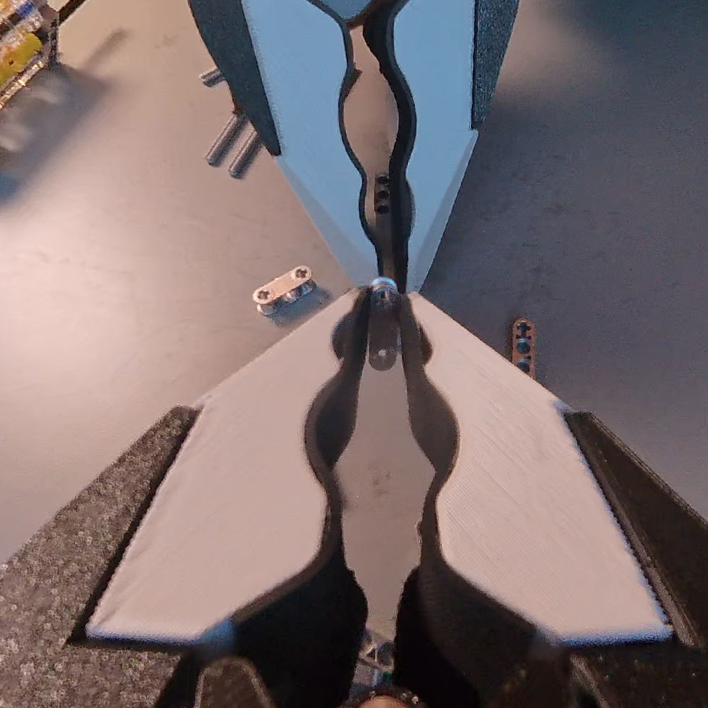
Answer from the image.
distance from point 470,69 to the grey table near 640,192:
10.7 centimetres
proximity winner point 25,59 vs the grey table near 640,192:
The grey table near 640,192
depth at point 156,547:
7.5 centimetres
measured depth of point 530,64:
28.3 centimetres
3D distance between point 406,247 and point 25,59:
21.7 centimetres
